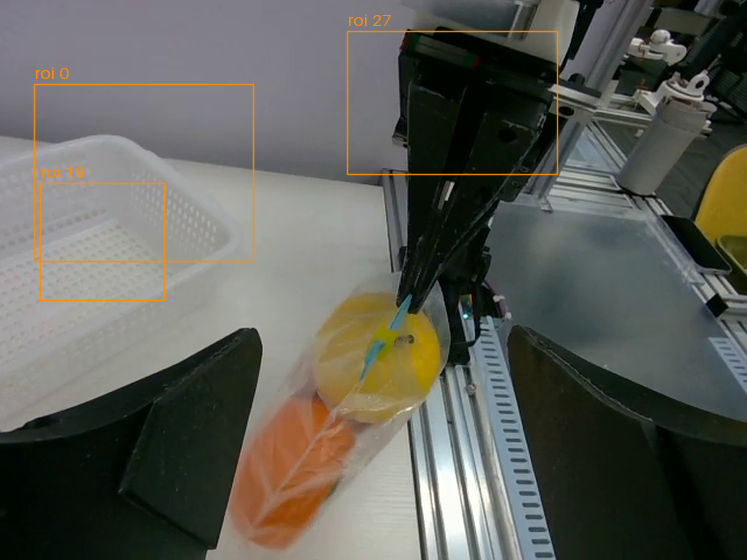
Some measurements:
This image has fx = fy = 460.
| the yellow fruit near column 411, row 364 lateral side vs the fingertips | Right. |
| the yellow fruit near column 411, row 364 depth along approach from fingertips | 4.7cm. |
